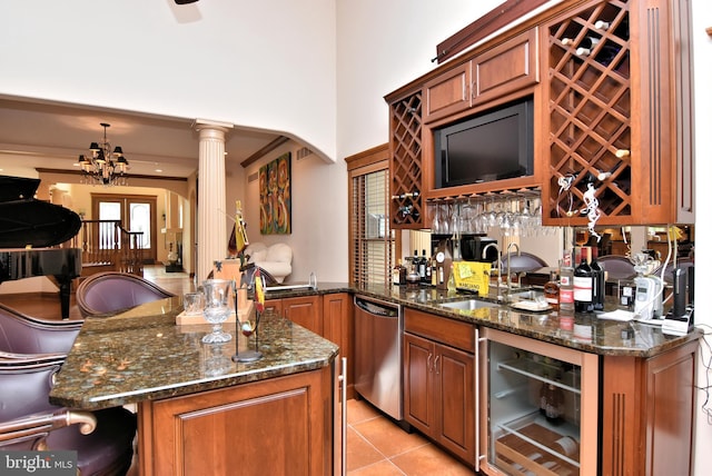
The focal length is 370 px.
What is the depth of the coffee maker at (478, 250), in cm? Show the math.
Edges: (459, 250), (498, 250)
Real size ≈ 31.6 cm
Size in the image = 498 - 459 = 39 px
Depth = focal length * real size / size in the image = 370 * 31.6 / 39 = 299.8 cm
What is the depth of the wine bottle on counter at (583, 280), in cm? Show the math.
Edges: (583, 247), (583, 312)
Real size ≈ 36.2 cm
Size in the image = 312 - 247 = 65 px
Depth = focal length * real size / size in the image = 370 * 36.2 / 65 = 206.1 cm
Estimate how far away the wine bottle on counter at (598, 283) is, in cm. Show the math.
Edges: (596, 247), (601, 311)
Real size ≈ 36.0 cm
Size in the image = sqrt((601 - 596)^2 + (311 - 247)^2) = 64 px
Depth = focal length * real size / size in the image = 370 * 36.0 / 64 = 208.1 cm
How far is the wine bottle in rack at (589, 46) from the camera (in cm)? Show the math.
Edges: (594, 37), (579, 56)
Real size ≈ 12.7 cm
Size in the image = sqrt((594 - 579)^2 + (56 - 37)^2) = 24 px
Depth = focal length * real size / size in the image = 370 * 12.7 / 24 = 195.8 cm
